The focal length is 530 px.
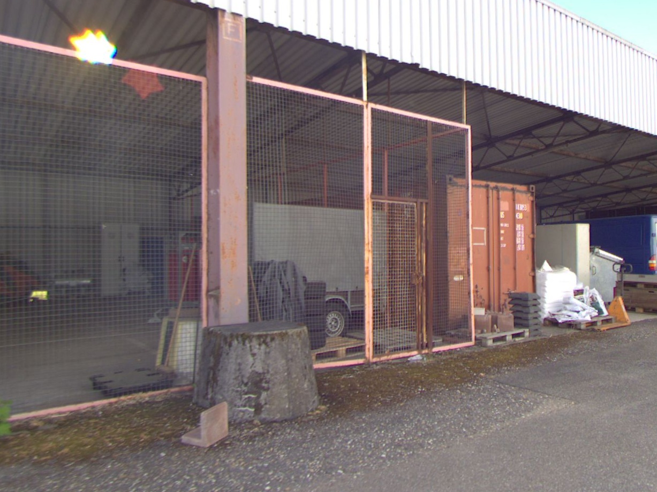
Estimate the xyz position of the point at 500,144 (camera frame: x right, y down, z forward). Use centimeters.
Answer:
(606, -343, 1819)

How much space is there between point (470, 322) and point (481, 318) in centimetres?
42

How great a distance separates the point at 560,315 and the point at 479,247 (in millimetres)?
2054

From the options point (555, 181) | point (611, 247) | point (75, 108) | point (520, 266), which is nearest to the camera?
point (520, 266)

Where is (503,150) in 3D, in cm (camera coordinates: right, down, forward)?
(641, -339, 1896)

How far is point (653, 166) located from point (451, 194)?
19.4m

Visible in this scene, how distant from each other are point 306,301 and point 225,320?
4.27 feet

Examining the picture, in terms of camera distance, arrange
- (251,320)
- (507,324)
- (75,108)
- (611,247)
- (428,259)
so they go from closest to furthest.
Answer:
(251,320) → (507,324) → (428,259) → (75,108) → (611,247)

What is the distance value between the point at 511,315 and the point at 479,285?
0.92 meters

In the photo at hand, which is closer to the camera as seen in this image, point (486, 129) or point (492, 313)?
point (492, 313)

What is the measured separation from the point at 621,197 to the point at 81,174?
2985 cm

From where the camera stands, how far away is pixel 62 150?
54.1 feet

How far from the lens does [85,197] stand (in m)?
18.2

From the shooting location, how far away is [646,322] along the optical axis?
9.67 metres

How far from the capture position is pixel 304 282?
6.72 meters

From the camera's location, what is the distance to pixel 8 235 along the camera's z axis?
1709 centimetres

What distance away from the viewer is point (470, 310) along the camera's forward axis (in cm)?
877

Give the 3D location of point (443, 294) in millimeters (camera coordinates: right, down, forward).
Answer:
(1860, 762, 8477)

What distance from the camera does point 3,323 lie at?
37.1ft

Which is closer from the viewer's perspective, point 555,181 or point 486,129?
point 486,129

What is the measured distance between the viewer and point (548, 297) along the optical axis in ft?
32.1

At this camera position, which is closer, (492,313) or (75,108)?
(492,313)

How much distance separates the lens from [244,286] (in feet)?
18.6
